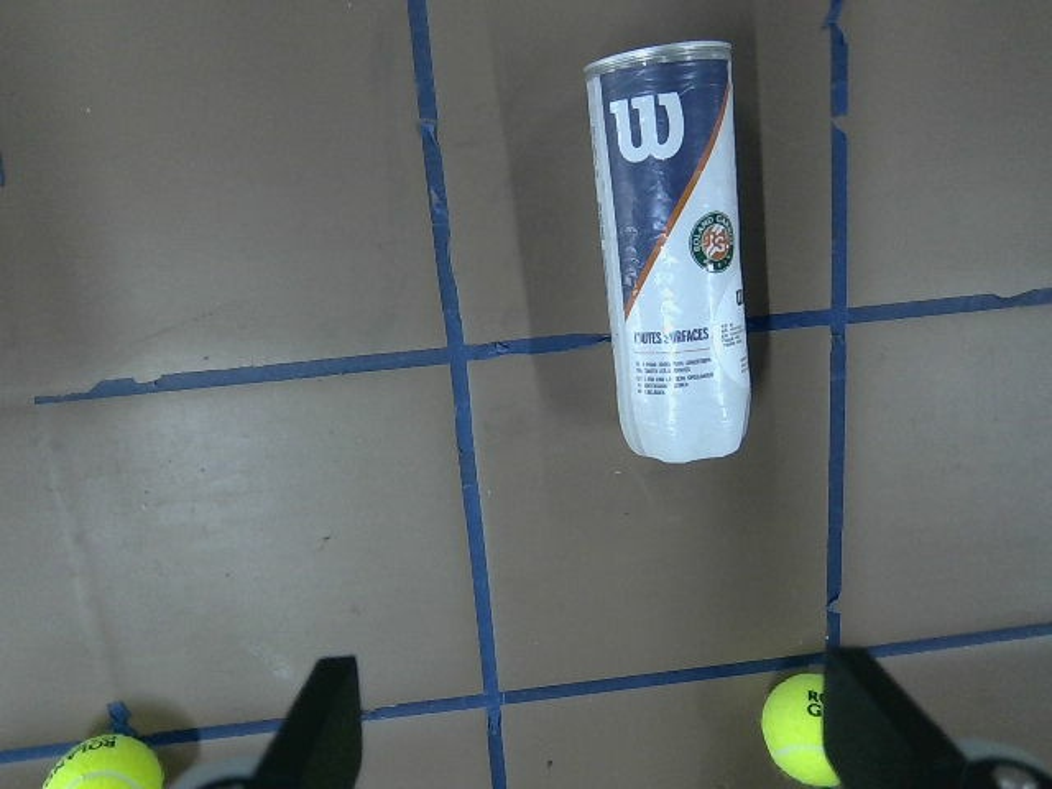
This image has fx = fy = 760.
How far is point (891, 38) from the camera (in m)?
0.44
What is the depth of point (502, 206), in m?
0.44
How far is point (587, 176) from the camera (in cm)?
44.3
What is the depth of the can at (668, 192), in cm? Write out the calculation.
Physical span: about 21.2 cm
Opposite edges: (656, 46), (691, 460)
Span in the image = sqrt((691 - 656)^2 + (460 - 46)^2) = 415 px
Distance from the camera = focal length * physical span / span in the image = 760 * 21.2 / 415 = 38.8 cm
